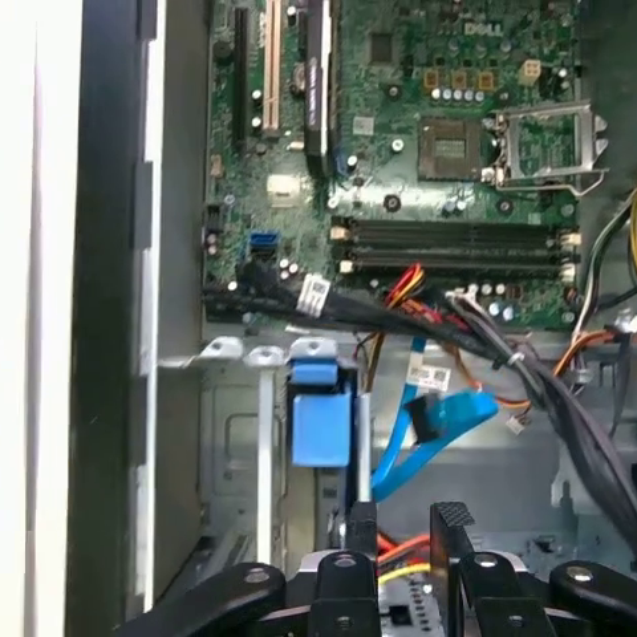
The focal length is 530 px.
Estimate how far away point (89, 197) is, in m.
0.179
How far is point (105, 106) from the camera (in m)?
0.181
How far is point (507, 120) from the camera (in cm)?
34.8
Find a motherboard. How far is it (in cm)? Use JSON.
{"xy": [389, 136], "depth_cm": 34.7}
